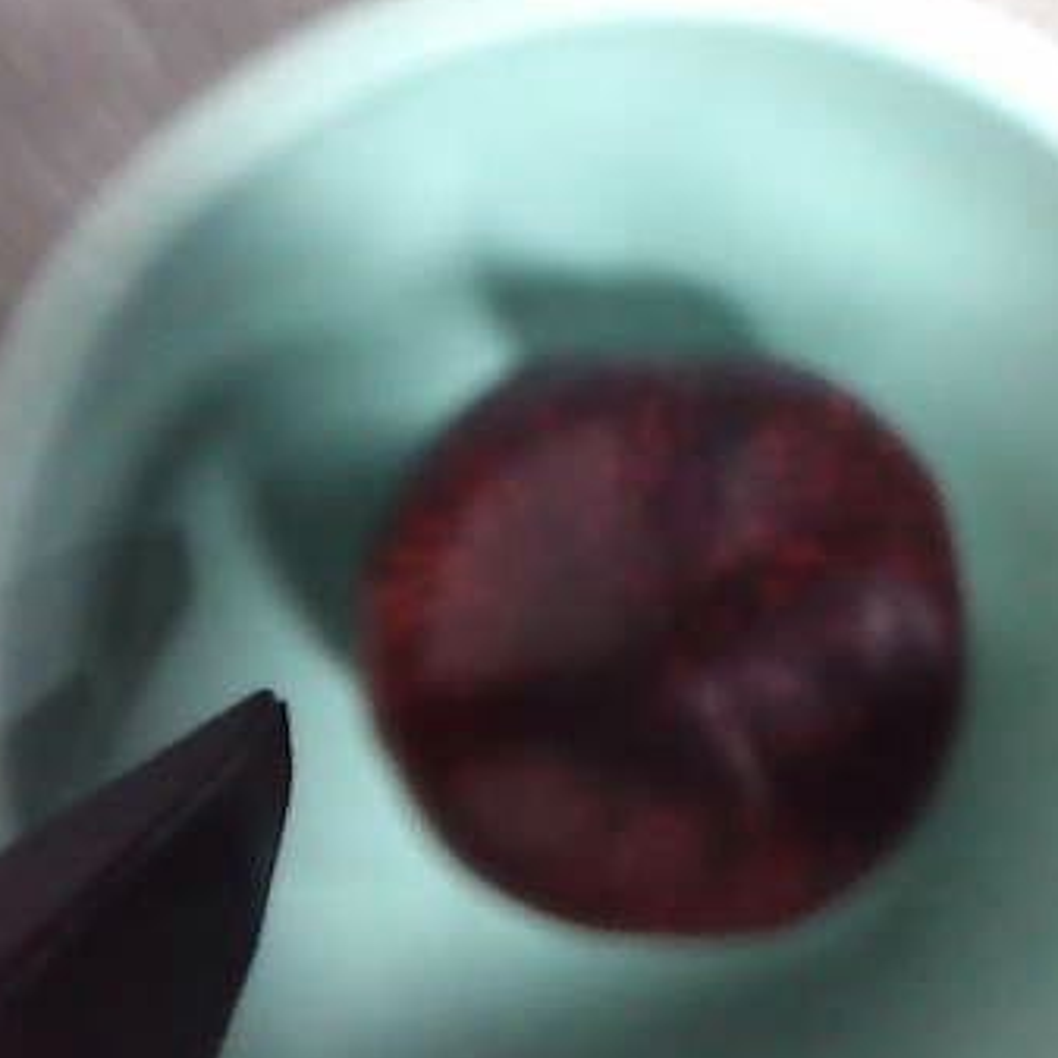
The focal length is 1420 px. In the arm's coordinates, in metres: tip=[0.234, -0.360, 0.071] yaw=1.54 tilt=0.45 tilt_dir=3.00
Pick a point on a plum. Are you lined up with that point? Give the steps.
Plum: pixel (663, 648)
Spot straight below the gripper: (709, 724)
Gap right in the picture ≈ -0.004 m
Gap up in the picture ≈ 0.007 m
Picture right, in the arm's axes = (cos(yaw), sin(yaw)) = (cos(1.54), sin(1.54)) = (0.031, 1.000)
Picture up, in the arm's axes = (-sin(yaw), cos(yaw)) = (-1.000, 0.031)
Move = gap right × picture right + gap up × picture up = -0.004 × (0.031, 1.000) + 0.007 × (-1.000, 0.031) = (-0.007, -0.004) m
Target = tip + move = (0.234, -0.360) + (-0.007, -0.004) = (0.227, -0.364) m
Distance to move = √((-0.007)² + (-0.004)²) = 0.008 m
Lined up (within 0.02 m)? 0.008 < 0.02, so yes
